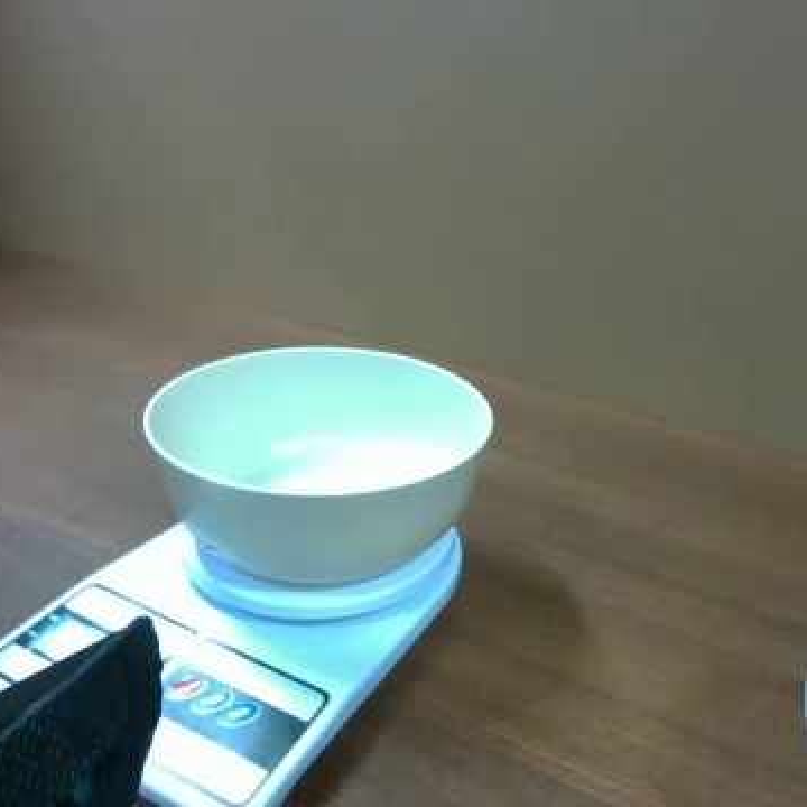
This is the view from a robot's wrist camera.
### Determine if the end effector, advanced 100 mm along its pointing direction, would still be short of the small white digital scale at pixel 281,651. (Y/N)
Y

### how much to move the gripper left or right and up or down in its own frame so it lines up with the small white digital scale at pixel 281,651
left 104 mm and down 161 mm

